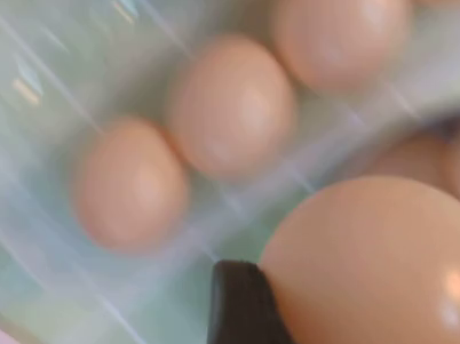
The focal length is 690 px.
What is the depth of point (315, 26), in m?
0.234
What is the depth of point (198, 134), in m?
0.243
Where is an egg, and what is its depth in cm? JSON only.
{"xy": [231, 116], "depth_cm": 23.7}
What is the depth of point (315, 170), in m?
0.278
